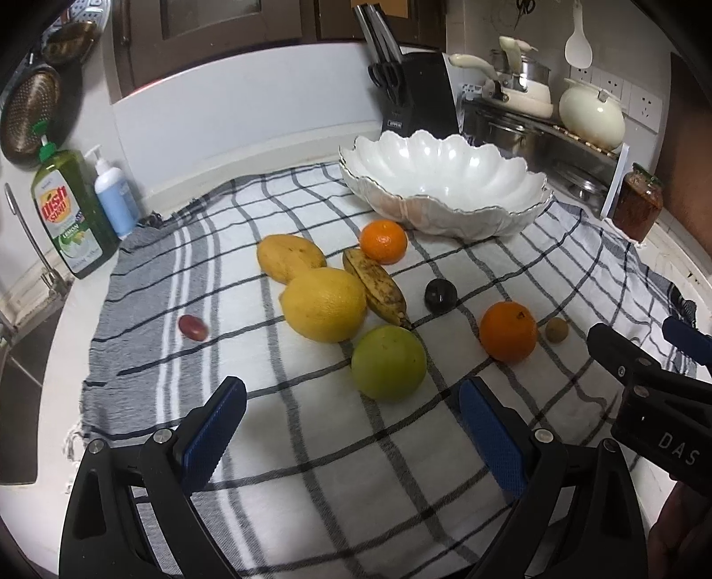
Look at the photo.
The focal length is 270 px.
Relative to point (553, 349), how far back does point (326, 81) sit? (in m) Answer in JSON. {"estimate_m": 0.214}
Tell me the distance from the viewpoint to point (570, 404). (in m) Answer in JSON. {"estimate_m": 0.155}
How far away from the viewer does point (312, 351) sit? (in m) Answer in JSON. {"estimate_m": 0.207}
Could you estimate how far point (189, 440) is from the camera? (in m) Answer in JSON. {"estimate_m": 0.064}
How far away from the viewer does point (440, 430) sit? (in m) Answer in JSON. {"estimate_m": 0.160}
